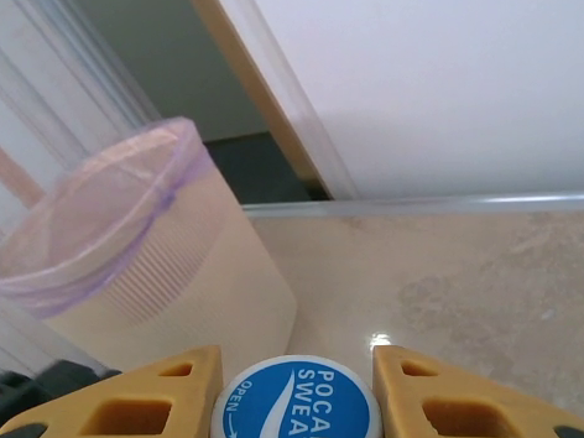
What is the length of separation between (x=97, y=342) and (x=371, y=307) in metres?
0.33

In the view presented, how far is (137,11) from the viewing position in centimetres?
243.4

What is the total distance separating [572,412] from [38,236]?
616 millimetres

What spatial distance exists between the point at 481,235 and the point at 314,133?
1.165 feet

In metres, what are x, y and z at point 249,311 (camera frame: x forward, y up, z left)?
(0.596, -0.111, 0.051)

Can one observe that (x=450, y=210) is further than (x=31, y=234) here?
Yes

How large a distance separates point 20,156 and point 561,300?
78.3cm

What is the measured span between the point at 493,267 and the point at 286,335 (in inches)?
11.00

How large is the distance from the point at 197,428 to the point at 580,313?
0.53 metres

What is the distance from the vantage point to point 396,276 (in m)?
0.66

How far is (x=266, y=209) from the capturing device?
95.3cm

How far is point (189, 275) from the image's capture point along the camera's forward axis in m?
0.51

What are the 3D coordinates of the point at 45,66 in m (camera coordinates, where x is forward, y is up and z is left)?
(0.793, 0.253, 0.409)

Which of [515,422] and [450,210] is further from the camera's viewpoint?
[450,210]

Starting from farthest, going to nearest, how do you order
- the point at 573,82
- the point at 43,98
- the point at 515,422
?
the point at 43,98
the point at 573,82
the point at 515,422

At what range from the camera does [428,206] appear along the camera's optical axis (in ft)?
2.39

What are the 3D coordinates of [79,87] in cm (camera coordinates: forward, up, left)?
(83.7, 22.9, 36.9)

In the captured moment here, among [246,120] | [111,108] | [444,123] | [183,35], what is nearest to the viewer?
[444,123]

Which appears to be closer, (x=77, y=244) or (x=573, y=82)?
(x=573, y=82)

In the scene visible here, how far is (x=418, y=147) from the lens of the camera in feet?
2.53

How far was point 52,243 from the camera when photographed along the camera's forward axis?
632 millimetres

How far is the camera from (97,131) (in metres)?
0.86

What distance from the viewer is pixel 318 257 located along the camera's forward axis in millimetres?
768
